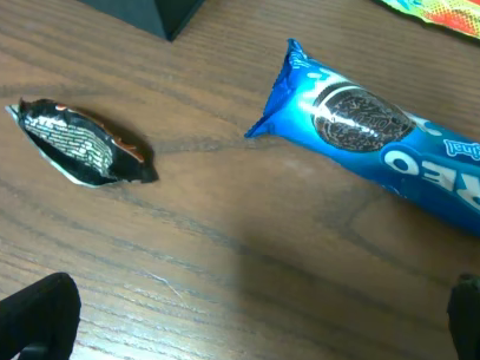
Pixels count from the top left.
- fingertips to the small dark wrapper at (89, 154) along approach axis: 102 millimetres.
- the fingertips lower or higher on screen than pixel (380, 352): Higher.
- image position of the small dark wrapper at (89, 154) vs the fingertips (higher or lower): Higher.
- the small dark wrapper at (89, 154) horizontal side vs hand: Left.
